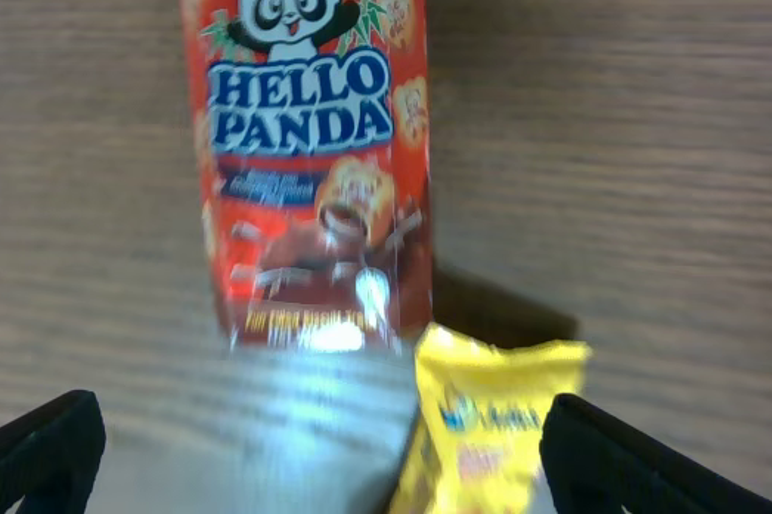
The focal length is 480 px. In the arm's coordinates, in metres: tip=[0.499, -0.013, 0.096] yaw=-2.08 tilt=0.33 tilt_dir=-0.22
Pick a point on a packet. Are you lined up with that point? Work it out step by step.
Packet: pixel (306, 49)
Going straight down, the gripper lands at: (331, 335)
Gap right in the picture ≈ -0.007 m
Gap up in the picture ≈ 0.080 m
Picture right, in the arm's axes = (cos(yaw), sin(yaw)) = (cos(-2.08), sin(-2.08)) = (-0.487, -0.873)
Picture up, in the arm's axes = (-sin(yaw), cos(yaw)) = (0.873, -0.487)
Move = gap right * picture right + gap up * picture up = -0.007 * (-0.487, -0.873) + 0.080 * (0.873, -0.487) = (0.073, -0.033) m
Target = tip + move = (0.499, -0.013) + (0.073, -0.033) = (0.572, -0.046) m
Length of the move = sqrt(0.073^2 + (-0.033)^2) = 0.080 m
Lined up (within 0.02 m)? 0.080 >= 0.02, so no
